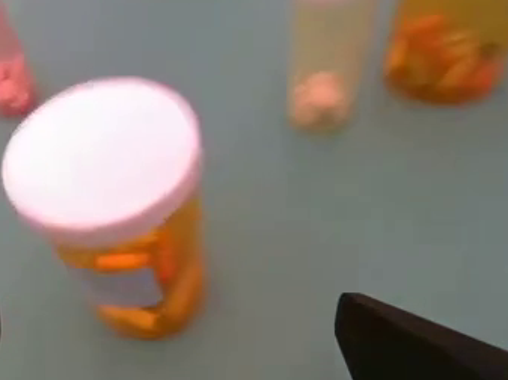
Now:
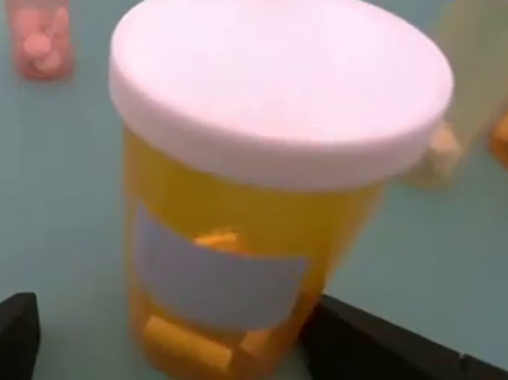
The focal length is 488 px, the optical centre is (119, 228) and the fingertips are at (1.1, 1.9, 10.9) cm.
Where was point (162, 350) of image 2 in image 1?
[112, 320]
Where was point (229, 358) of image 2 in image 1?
[152, 320]
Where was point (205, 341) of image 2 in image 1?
[136, 311]
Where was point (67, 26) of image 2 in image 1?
[24, 67]
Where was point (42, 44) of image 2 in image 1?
[10, 88]
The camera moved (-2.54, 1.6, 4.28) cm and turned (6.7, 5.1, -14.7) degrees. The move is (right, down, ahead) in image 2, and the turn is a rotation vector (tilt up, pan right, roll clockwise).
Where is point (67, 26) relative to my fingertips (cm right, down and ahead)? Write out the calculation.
In image 1: (24, 67)
Lens distortion: small
With the camera's turn undone = (24, 67) rotated by (-6.7, -5.1, 14.7) degrees = (19, 102)
Disparity in y = 102 - 26 = 76 px
Pixels from centre = 102 - 228 = -126 px
Depth = (focal length * move down - pixels from centre * move ahead) / disparity = (488 * 1.6 - (-126) * 4.28) / 76 = (780.8 - (-539.28)) / 76 = 1320.08 / 76 = 17.4 cm
Right of the camera = (x - centre x) * depth / focal length = (67 - 119) * 17.4 / 488 = -1.9 cm
Down from the camera = (y - centre y) * depth / focal length = (26 - 228) * 17.4 / 488 = -7.2 cm
Offset = (right, down, depth) - fingertips = (-1.9, -7.2, 17.4) - (1.1, 1.9, 10.9) = (-3.0, -9.1, 6.5) cm
Between the fingers? no
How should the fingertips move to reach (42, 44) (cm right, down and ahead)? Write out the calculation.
In image 1: (10, 88)
Lens distortion: small
With the camera's turn undone = (10, 88) rotated by (-6.7, -5.1, 14.7) degrees = (0, 117)
Disparity in y = 117 - 44 = 73 px
Pixels from centre = 117 - 228 = -111 px
Depth = (focal length * move down - pixels from centre * move ahead) / disparity = (488 * 1.6 - (-111) * 4.28) / 73 = (780.8 - (-475.08)) / 73 = 1255.88 / 73 = 17.2 cm
Right of the camera = (x - centre x) * depth / focal length = (42 - 119) * 17.2 / 488 = -2.7 cm
Down from the camera = (y - centre y) * depth / focal length = (44 - 228) * 17.2 / 488 = -6.5 cm
Offset = (right, down, depth) - fingertips = (-2.7, -6.5, 17.2) - (1.1, 1.9, 10.9) = (-3.8, -8.4, 6.3) cm
Between the fingers? no
